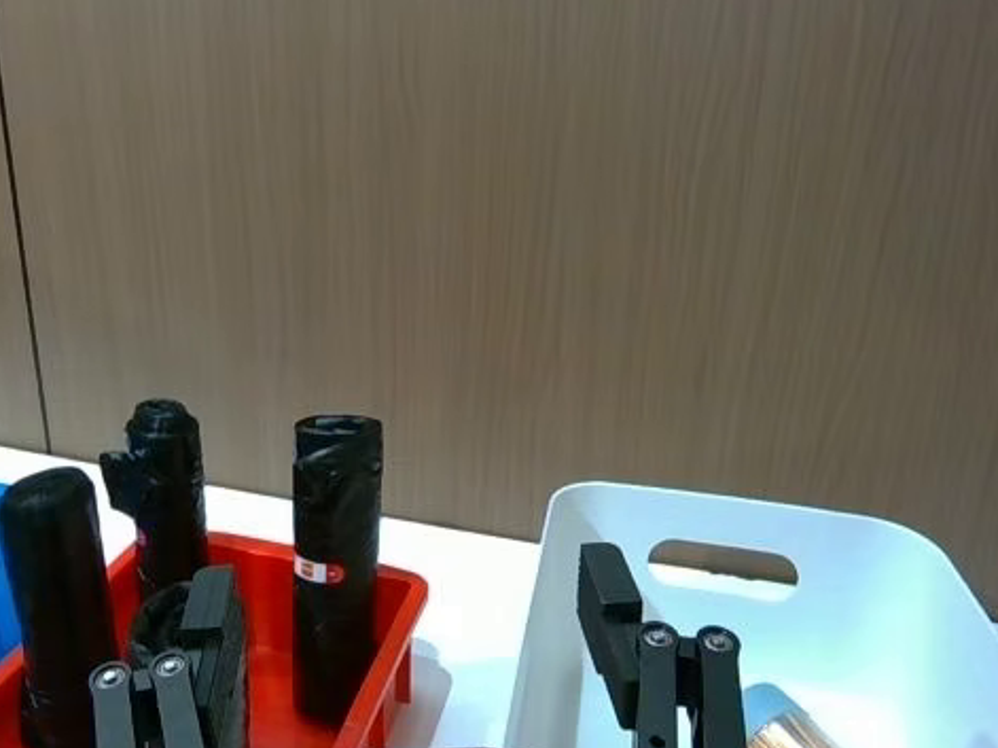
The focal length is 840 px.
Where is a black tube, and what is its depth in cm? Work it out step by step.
Pixel: (340, 450)
Edges: (295, 568), (376, 568)
Span in the image = 376 − 295 = 81 px
Physical span ≈ 4.1 cm
Depth = focal length × physical span / span in the image = 840 × 4.1 / 81 = 42.5 cm
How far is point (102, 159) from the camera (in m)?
0.64
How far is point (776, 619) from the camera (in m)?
0.46
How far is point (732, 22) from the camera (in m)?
0.48
